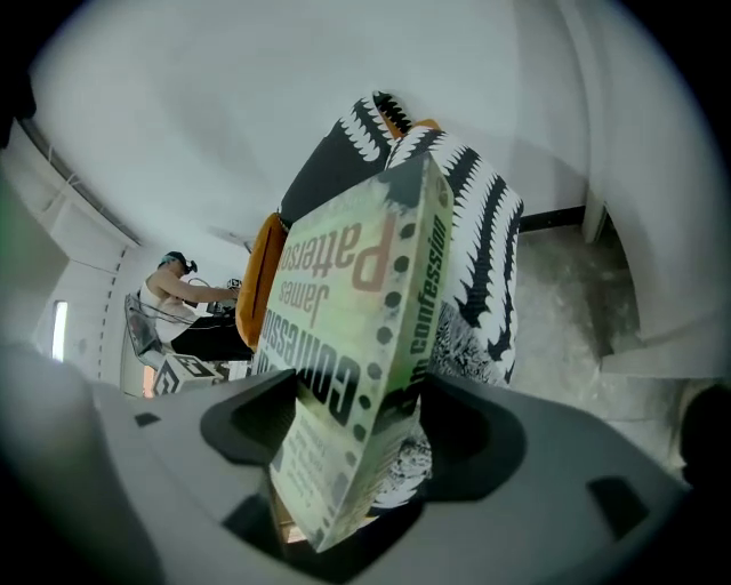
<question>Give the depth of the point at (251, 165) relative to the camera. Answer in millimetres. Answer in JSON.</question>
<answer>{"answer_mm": 459}</answer>
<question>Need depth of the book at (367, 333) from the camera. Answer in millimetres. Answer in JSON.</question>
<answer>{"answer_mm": 62}</answer>
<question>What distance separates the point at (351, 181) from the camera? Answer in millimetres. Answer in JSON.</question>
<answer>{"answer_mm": 380}</answer>
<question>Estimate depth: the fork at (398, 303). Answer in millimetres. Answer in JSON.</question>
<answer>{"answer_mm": null}</answer>
